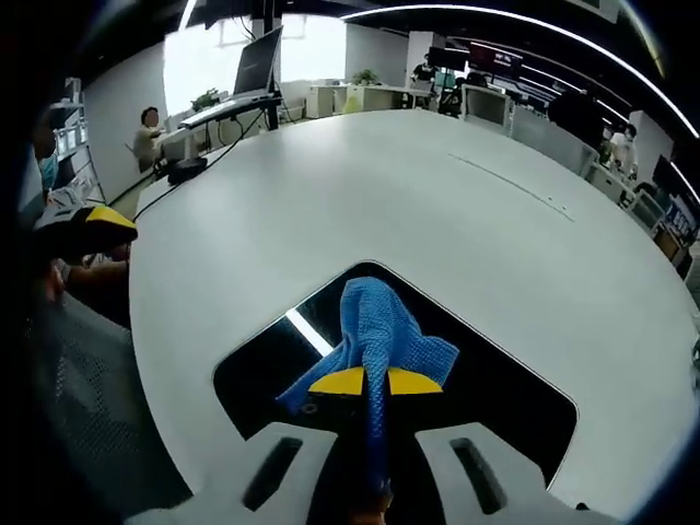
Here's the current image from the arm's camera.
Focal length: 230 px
(1) I want to know how far the blue cleaning cloth @ column 378, row 327 is from the camera.
Solution: 4.6 inches
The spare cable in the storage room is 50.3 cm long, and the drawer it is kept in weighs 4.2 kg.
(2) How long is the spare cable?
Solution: 50.3 cm
(3) how far away is the wide white table @ column 415, row 186 from the blue cleaning cloth @ column 378, row 327
Solution: 9.1 inches
(4) From the camera, how far is the wide white table @ column 415, row 186?
Solution: 11.5 inches
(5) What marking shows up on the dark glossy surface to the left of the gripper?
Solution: A bright white streak of reflected light
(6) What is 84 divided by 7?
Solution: 12
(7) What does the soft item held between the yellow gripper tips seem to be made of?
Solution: It seems to be made of woven fabric.
(8) What's the camera's distance to the point at column 339, row 152?
Solution: 14.9 inches
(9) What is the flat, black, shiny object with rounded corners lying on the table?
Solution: A tablet-like device
